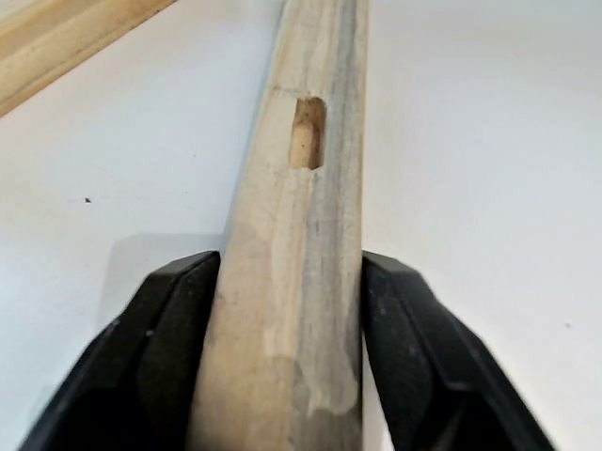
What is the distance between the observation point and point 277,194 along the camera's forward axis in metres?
0.10

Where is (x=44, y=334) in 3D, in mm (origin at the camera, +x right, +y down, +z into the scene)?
(-79, 29, 90)

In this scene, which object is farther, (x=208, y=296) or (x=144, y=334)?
(x=208, y=296)

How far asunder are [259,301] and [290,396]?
0.03 m

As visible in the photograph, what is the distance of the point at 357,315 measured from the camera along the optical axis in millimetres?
79

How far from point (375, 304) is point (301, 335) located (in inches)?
0.84

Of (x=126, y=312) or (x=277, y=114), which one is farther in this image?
(x=277, y=114)

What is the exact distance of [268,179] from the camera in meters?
0.10

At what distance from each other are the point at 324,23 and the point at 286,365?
0.14m

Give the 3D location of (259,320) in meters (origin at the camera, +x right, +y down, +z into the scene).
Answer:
(-0.010, 0.021, 0.076)

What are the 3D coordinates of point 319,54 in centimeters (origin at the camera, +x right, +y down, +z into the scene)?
(1.0, -8.0, 12.2)

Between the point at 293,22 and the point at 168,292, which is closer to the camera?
the point at 168,292

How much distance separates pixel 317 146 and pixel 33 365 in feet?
0.38

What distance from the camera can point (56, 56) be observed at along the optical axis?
13.4 cm

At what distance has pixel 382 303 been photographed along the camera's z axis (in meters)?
0.07

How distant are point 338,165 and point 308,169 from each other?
1.0 centimetres

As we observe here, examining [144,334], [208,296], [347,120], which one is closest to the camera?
[144,334]

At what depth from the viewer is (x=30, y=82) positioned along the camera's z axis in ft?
0.43

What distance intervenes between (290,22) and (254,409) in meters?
0.15

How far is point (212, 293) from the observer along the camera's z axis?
85 mm

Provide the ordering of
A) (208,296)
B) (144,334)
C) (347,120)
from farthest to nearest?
(347,120), (208,296), (144,334)

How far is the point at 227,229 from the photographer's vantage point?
0.356 feet

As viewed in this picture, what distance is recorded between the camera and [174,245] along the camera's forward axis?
105 mm
